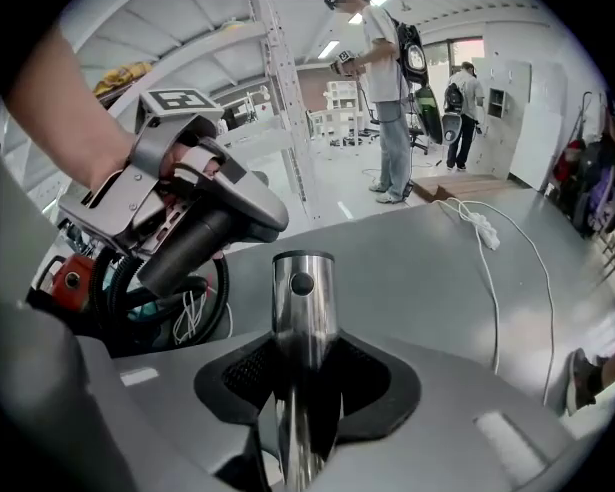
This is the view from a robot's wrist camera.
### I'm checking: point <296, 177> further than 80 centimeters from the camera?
yes

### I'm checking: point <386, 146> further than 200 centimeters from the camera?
no

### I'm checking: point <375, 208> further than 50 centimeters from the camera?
yes

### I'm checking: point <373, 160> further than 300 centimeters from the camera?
no

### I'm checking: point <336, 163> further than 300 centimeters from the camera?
no

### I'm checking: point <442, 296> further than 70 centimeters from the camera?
no

